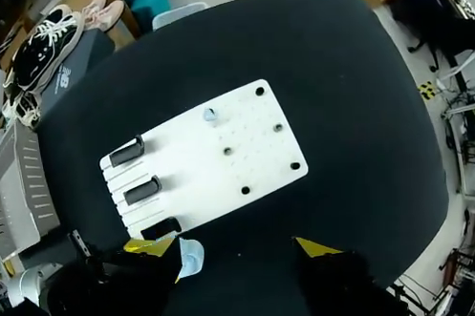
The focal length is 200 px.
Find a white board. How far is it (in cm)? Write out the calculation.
Position in the image: (204, 177)
Opposite edges: (179, 116), (225, 214)
Size in pixels = √((225 - 179)² + (214 - 116)²) = 108 px
Real size ≈ 15.9 cm
Distance = focal length · real size / size in pixels = 200 · 15.9 / 108 = 29.4 cm
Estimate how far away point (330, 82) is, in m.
0.301
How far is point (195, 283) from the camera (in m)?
0.292
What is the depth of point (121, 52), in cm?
28.9
